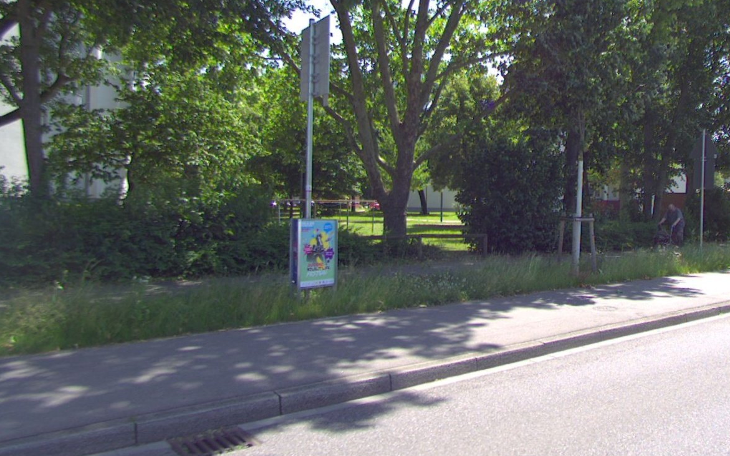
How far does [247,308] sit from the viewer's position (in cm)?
765

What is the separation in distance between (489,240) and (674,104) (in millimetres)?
10544

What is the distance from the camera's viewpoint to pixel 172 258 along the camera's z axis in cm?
1126

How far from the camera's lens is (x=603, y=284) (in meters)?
10.8

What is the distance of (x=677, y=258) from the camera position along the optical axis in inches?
513

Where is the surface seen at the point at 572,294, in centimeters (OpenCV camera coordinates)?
(329, 103, 950)

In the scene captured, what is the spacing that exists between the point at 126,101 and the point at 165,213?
17.8 meters

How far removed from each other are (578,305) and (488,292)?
4.65 ft

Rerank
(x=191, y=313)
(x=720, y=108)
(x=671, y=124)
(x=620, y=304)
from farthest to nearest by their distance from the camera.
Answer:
(x=720, y=108) → (x=671, y=124) → (x=620, y=304) → (x=191, y=313)

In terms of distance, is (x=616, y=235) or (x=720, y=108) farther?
(x=720, y=108)

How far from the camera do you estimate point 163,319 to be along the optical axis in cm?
710

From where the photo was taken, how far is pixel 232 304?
7831 mm

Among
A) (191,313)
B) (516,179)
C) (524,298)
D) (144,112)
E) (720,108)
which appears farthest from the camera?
(144,112)

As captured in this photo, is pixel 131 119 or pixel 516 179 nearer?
pixel 516 179

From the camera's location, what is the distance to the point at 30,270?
10.2 m

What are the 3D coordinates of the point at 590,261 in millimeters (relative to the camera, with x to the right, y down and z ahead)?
(4804, 709, 12742)

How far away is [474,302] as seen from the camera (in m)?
8.90

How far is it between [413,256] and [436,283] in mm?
4487

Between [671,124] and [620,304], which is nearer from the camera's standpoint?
[620,304]

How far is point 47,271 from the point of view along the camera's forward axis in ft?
33.7

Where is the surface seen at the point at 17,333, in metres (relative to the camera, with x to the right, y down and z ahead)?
(-3.31, 0.98, 6.54)

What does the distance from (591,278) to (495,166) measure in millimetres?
6954

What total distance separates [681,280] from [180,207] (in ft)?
31.0
